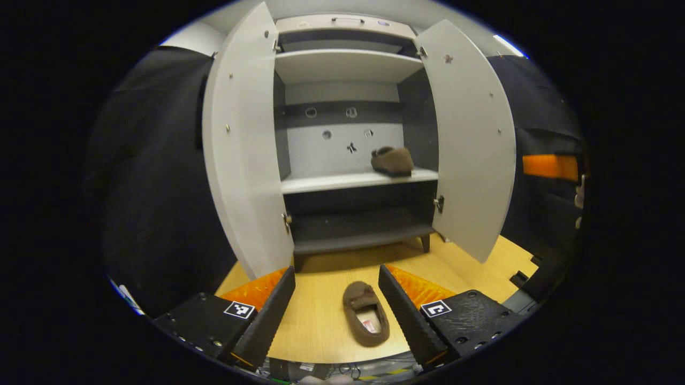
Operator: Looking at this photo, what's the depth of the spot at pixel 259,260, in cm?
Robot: approximately 20.4cm
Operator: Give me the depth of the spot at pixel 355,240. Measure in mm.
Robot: approximately 466mm
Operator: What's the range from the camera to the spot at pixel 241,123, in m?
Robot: approximately 0.183m
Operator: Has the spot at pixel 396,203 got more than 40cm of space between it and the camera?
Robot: yes
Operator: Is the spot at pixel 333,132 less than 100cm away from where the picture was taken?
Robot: yes
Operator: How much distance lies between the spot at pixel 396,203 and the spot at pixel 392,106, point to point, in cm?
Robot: approximately 47.2cm
